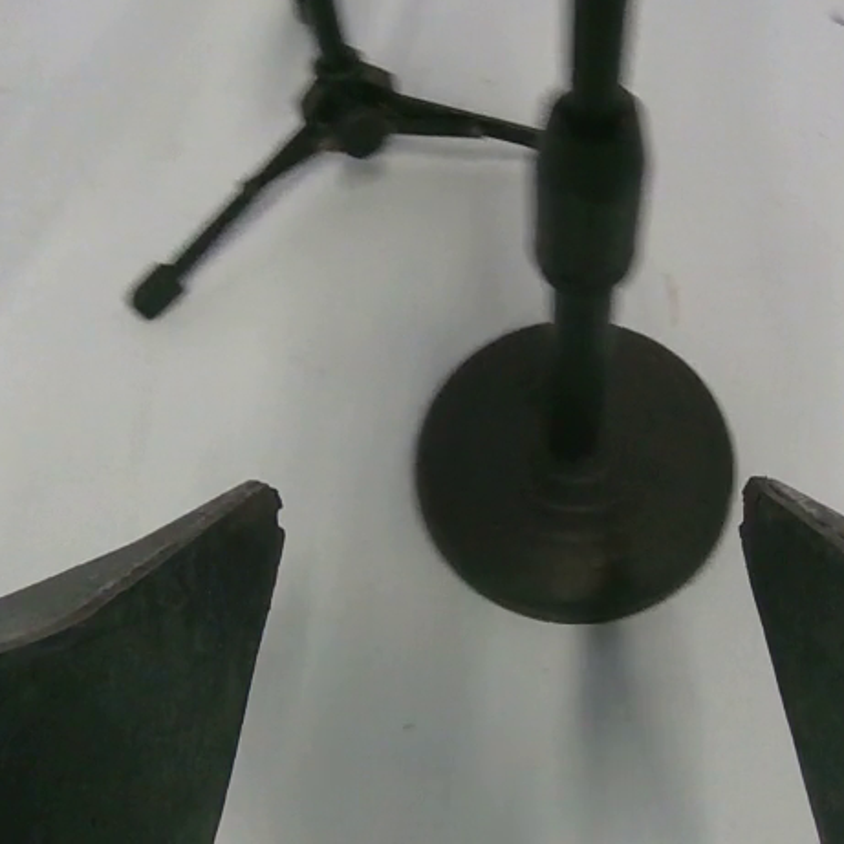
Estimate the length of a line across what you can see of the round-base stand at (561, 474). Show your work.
True size ≈ 10.5 cm
Opposite edges: (418, 474), (733, 474)
Size in the image = 733 - 418 = 315 px
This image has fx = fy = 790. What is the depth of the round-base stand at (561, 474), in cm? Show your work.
Depth = focal length × true size / size in the image = 790 × 10.5 / 315 = 26.3 cm
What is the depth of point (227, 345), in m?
0.307
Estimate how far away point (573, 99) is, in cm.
14.2
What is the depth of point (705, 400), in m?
0.272
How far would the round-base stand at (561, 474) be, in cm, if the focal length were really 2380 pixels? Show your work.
Depth = focal length × true size / size in the image = 2380 × 10.5 / 315 = 79.3 cm
